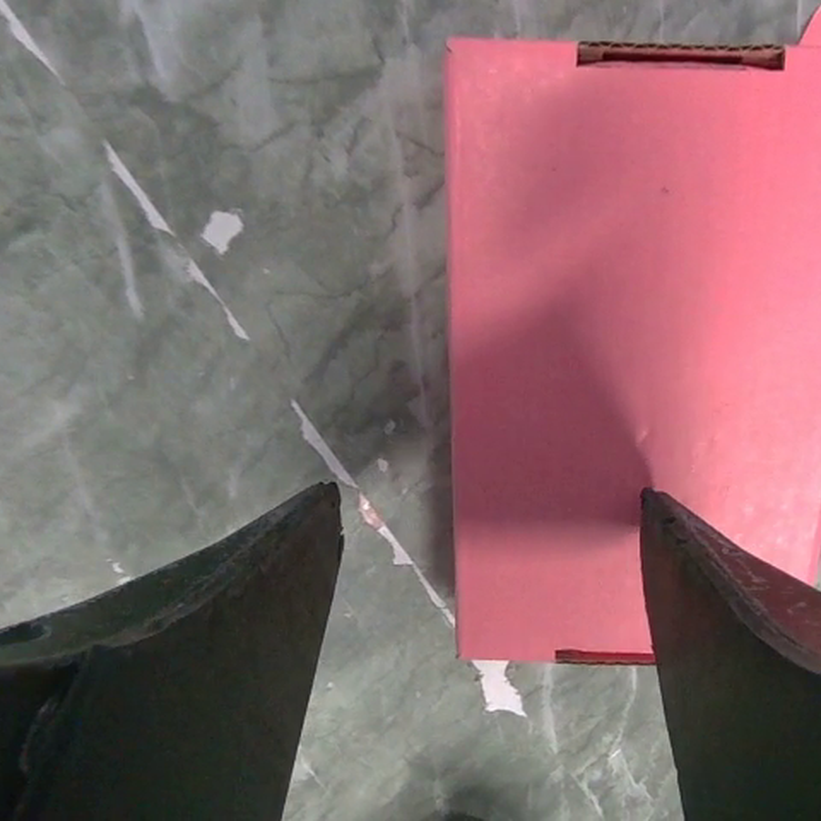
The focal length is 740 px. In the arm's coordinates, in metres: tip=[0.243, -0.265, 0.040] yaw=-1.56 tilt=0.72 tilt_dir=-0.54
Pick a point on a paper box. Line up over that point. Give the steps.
Paper box: pixel (667, 170)
Going straight down, the gripper lands at: (487, 501)
Error right in the image ≈ 0.028 m
Error up in the image ≈ 0.064 m
Image right, in the arm's axes = (cos(yaw), sin(yaw)) = (cos(-1.56), sin(-1.56)) = (0.011, -1.000)
Image up, in the arm's axes = (-sin(yaw), cos(yaw)) = (1.000, 0.011)
Move = error right × image right + error up × image up = 0.028 × (0.011, -1.000) + 0.064 × (1.000, 0.011) = (0.064, -0.027) m
Target = tip + move = (0.243, -0.265) + (0.064, -0.027) = (0.307, -0.292) m
Length of the move = √(0.064² + (-0.027)²) = 0.069 m
Lined up to begin with (within 0.02 m)? 0.069 ≥ 0.02, so no
